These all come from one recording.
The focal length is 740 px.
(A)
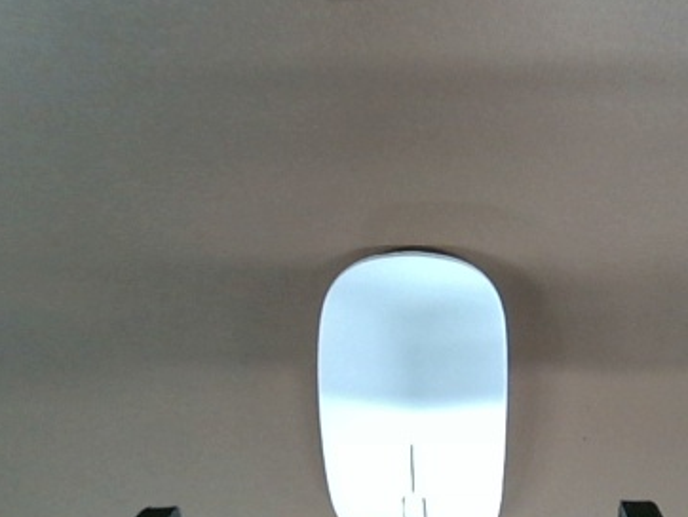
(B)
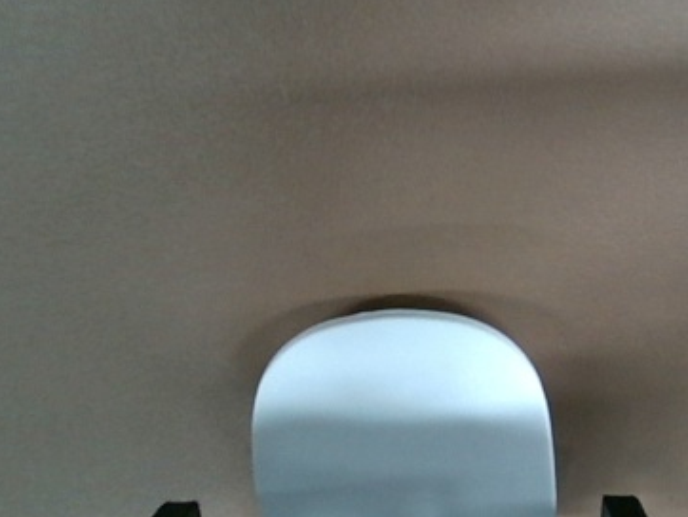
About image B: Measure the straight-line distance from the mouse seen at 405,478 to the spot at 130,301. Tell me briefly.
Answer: Roughly 64 millimeters in a straight line.
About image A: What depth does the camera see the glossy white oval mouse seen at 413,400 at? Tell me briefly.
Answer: It's about 233 millimeters away.
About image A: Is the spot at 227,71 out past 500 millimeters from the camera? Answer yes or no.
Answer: No.
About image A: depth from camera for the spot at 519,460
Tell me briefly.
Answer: That's 255 millimeters.
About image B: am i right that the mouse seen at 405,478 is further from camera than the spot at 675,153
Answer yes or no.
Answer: Yes.
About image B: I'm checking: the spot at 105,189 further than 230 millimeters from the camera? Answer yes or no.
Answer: No.
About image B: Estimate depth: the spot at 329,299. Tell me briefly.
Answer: Its depth is about 144 millimeters.
